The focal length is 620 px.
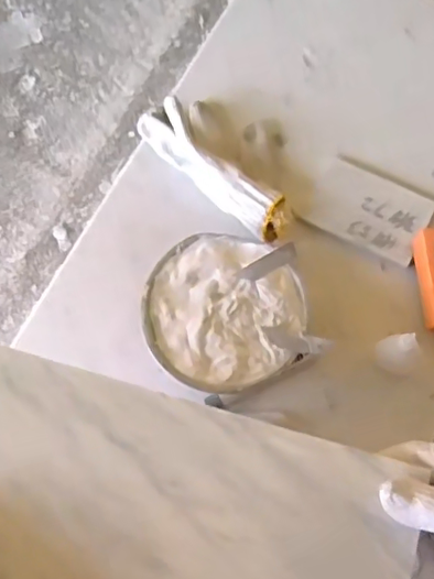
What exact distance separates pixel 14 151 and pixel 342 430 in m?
0.442

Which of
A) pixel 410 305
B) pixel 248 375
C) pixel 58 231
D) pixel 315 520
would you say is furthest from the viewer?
pixel 58 231

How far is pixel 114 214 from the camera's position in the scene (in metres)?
0.654

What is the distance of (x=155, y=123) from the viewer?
65.8cm

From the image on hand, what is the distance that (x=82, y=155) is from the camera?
2.257ft

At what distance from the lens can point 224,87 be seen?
69.6 centimetres

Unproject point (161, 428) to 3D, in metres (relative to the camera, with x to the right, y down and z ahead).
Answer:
(-0.036, 0.091, 0.398)

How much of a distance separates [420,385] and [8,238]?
434mm

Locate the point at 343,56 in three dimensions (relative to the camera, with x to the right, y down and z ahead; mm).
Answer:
(136, -242, 689)

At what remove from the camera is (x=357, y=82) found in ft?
2.226

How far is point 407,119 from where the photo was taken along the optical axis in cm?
66.5

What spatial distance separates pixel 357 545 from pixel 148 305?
0.960 ft

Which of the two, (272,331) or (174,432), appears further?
(272,331)

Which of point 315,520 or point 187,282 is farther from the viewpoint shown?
point 187,282

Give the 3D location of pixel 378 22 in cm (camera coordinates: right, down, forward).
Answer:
(17.7, -28.5, 70.9)

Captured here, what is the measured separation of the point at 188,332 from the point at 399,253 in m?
0.223

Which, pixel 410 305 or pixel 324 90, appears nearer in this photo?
pixel 410 305

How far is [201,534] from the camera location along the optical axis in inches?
14.34

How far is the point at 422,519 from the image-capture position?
1.130 ft

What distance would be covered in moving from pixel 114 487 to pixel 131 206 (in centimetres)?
34.2

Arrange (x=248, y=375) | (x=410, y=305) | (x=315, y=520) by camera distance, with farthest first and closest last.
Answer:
(x=410, y=305) → (x=248, y=375) → (x=315, y=520)

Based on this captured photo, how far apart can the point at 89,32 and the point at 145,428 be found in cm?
50.7

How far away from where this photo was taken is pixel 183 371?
0.544 m
